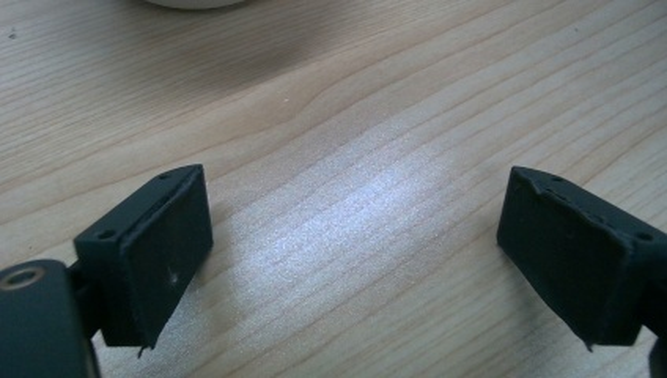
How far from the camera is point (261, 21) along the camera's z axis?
136mm

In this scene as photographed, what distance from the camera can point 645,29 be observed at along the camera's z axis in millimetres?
138

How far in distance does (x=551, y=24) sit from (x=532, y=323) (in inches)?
4.69

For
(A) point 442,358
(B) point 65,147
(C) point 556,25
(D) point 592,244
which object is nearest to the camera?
(D) point 592,244

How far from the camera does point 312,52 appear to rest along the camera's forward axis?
130mm

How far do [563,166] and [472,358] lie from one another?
69 millimetres

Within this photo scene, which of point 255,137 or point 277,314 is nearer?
point 277,314

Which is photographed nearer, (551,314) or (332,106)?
(551,314)

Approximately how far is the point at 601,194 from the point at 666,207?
1.9 cm

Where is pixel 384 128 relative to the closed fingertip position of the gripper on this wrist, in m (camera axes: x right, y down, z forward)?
(0.008, -0.023, 0.005)

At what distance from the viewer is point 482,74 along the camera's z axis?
0.127 m

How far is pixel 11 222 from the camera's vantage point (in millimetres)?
101

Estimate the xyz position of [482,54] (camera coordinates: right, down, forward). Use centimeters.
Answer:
(5.7, -5.2, 13.1)

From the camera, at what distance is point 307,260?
0.321ft

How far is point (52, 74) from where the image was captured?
0.124 m

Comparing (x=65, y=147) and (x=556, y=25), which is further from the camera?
(x=556, y=25)

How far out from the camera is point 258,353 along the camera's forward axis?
0.289 feet

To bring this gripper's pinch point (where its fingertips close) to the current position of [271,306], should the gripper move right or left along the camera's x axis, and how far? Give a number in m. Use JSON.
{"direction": "left", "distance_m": 0.027}

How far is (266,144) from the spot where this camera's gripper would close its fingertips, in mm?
36

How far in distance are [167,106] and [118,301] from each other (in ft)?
0.255

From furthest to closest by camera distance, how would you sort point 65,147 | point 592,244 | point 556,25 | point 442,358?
1. point 556,25
2. point 65,147
3. point 442,358
4. point 592,244

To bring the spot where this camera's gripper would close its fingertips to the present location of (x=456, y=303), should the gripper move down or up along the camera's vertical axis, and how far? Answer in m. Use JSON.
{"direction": "down", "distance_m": 0.029}

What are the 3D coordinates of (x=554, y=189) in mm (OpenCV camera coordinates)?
(46, 0, 71)

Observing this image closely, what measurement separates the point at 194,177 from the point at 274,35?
7.7cm

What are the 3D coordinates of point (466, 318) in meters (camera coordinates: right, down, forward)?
(0.036, 0.035, 0.092)

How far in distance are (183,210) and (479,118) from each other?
0.324 feet

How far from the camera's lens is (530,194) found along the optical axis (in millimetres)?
75
